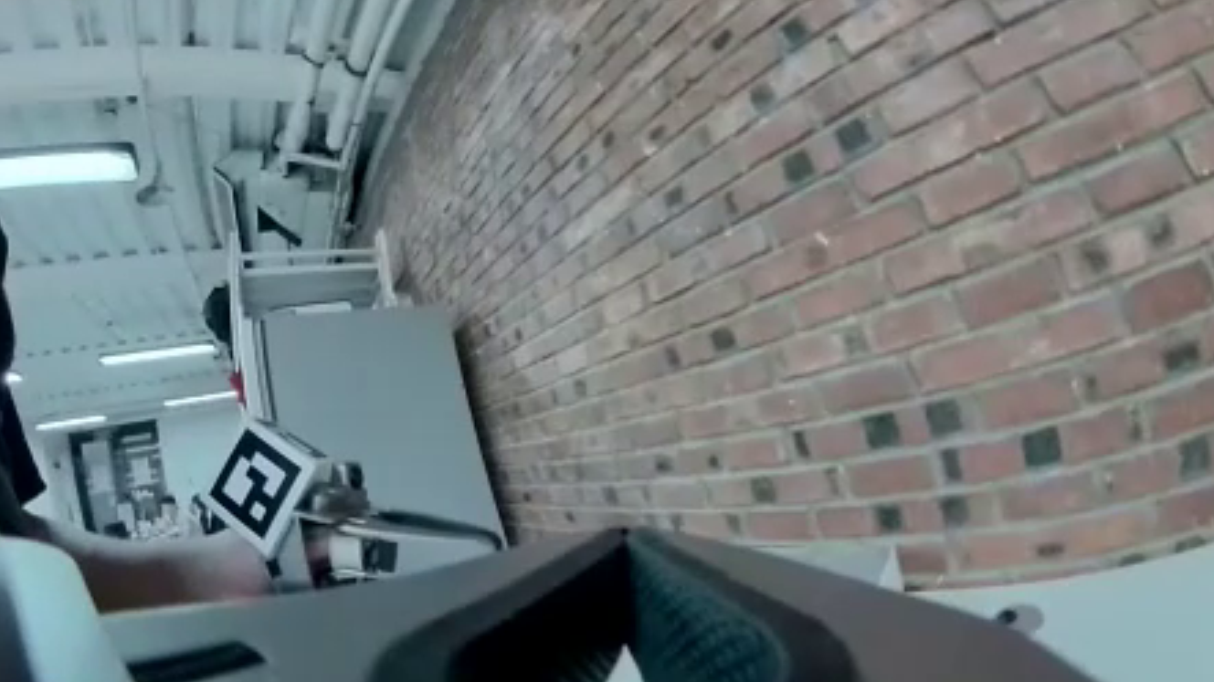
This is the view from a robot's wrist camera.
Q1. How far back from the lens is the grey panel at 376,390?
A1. 92.9 cm.

